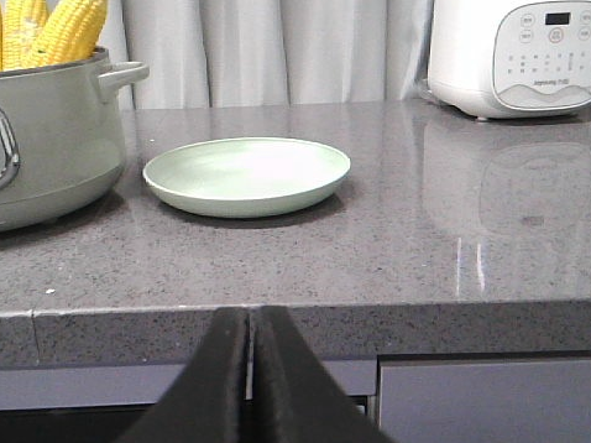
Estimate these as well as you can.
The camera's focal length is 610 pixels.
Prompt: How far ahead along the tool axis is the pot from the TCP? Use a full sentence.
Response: Ignoring sideways offset, the pot is ahead of the fingertips along the tool axis by 13.5 inches.

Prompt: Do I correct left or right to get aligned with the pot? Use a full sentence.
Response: The lateral correction needed for the pot is to the left.

